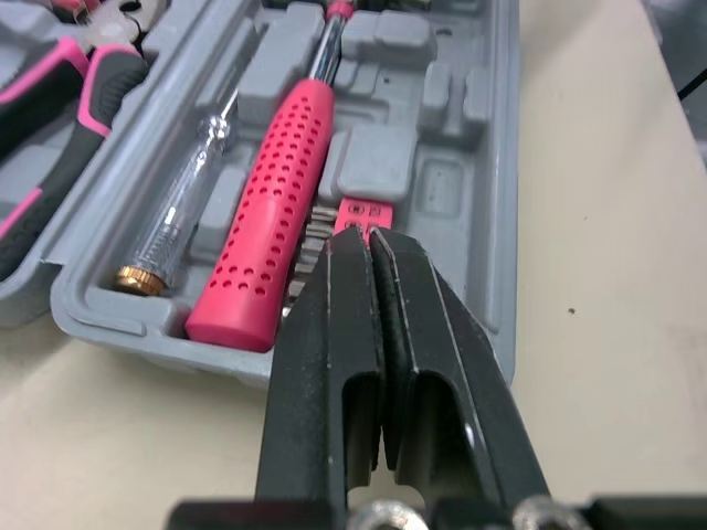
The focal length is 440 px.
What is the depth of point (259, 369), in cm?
9.6
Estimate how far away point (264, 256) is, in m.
0.115
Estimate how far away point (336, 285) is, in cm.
7.2
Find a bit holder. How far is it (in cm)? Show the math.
Location: (360, 211)
Endpoints: (337, 217), (390, 227)
Size in pixels = √((390 − 337)² + (227 − 217)²) = 54 px
Actual size ≈ 1.5 cm
Distance from the camera = focal length × actual size ÷ size in pixels = 440 × 1.5 ÷ 54 = 12.2 cm
